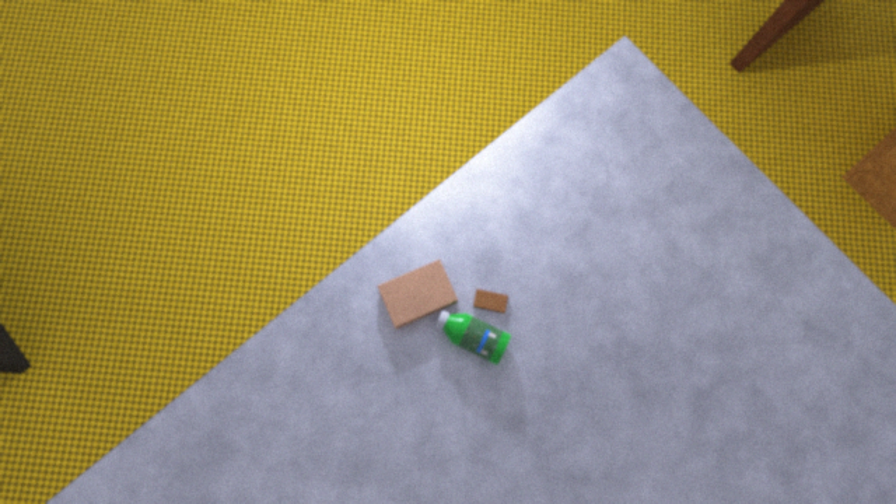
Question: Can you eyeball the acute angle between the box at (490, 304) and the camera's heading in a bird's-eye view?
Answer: 83 degrees

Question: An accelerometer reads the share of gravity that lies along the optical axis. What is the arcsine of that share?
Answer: 77 degrees

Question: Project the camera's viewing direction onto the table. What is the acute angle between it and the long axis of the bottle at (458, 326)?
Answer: 69 degrees

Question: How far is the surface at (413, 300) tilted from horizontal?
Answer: 0 degrees

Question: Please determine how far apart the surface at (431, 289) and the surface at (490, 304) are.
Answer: 104 millimetres

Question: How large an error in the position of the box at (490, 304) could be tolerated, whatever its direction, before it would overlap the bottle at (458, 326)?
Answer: 20 millimetres

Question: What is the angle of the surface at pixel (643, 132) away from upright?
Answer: 90 degrees

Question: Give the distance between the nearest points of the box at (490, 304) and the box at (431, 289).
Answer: 27 millimetres

